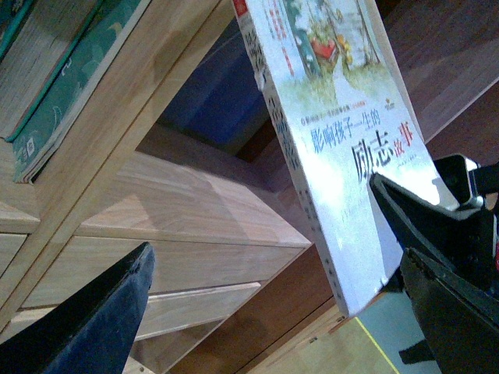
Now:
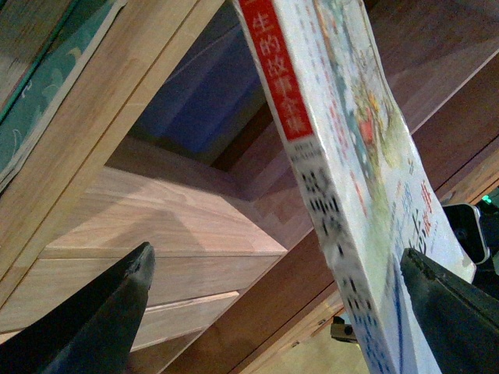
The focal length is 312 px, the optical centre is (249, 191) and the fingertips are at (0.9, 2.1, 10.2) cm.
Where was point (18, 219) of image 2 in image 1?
[57, 194]
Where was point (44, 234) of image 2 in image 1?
[80, 211]
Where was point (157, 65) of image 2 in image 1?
[196, 39]
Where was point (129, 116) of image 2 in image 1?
[168, 91]
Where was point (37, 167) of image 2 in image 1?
[76, 144]
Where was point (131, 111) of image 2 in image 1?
[170, 87]
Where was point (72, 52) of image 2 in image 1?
[113, 27]
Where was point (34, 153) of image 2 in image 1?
[73, 129]
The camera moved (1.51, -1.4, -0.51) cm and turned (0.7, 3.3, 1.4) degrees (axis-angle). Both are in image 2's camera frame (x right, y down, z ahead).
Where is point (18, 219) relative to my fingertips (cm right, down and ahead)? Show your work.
Match in image 1: (57, 194)
Lens distortion: small
With the camera's turn undone = (57, 194) rotated by (-0.7, -3.3, -1.4) degrees = (31, 203)
Parallax in y = 203 − 219 = -16 px
Pixels from centre = 203 − 191 = 12 px
Depth = (focal length × move down − pixels from centre × move ahead) ÷ parallax = (312 × (-1.4) − 12 × (-0.51)) ÷ (-16) = (-436.8 − (-6.12)) ÷ (-16) = -430.68 ÷ (-16) = 26.9 cm
Right of the camera ≈ -20.2 cm
Down from the camera ≈ 2.5 cm
Offset = (right, down, depth) − fingertips = (-20.2, 2.5, 26.9) − (0.9, 2.1, 10.2) = (-21.1, 0.4, 16.7) cm
Between the fingers? no
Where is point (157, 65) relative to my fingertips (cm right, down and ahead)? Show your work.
Match in image 1: (196, 39)
Lens distortion: small
With the camera's turn undone = (196, 39) rotated by (-0.7, -3.3, -1.4) degrees = (174, 43)
Parallax in y = 43 − 65 = -22 px
Pixels from centre = 43 − 191 = -148 px
Depth = (focal length × move down − pixels from centre × move ahead) ÷ parallax = (312 × (-1.4) − (-148) × (-0.51)) ÷ (-22) = (-436.8 − 75.48) ÷ (-22) = -512.28 ÷ (-22) = 23.3 cm
Right of the camera = (x − centre x) × depth ÷ focal length = (157 − 249) × 23.3 ÷ 312 = -6.9 cm
Down from the camera = (y − centre y) × depth ÷ focal length = (65 − 191) × 23.3 ÷ 312 = -9.4 cm
Offset = (right, down, depth) − fingertips = (-6.9, -9.4, 23.3) − (0.9, 2.1, 10.2) = (-7.8, -11.5, 13.1) cm
Between the fingers? no
